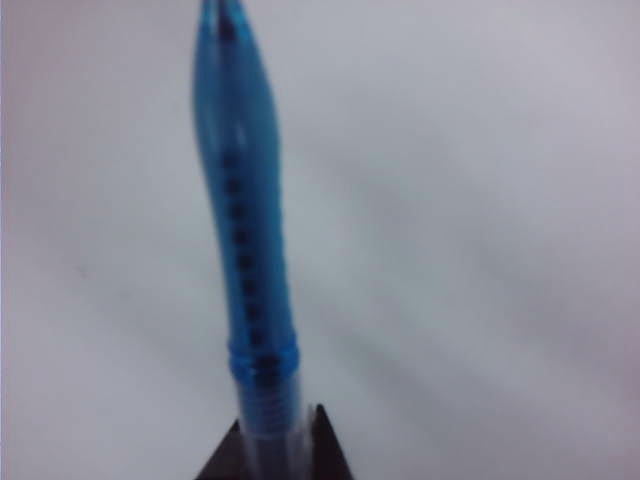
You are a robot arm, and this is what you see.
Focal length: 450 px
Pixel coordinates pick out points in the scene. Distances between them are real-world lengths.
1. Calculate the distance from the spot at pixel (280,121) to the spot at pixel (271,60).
1.9 centimetres
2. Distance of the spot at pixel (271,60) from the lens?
14.5 centimetres
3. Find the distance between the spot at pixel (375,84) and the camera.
14.3 centimetres
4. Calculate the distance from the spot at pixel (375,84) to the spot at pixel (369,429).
12.0 centimetres
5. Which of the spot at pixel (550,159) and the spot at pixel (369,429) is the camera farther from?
the spot at pixel (369,429)
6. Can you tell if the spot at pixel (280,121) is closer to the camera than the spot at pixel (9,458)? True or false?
true
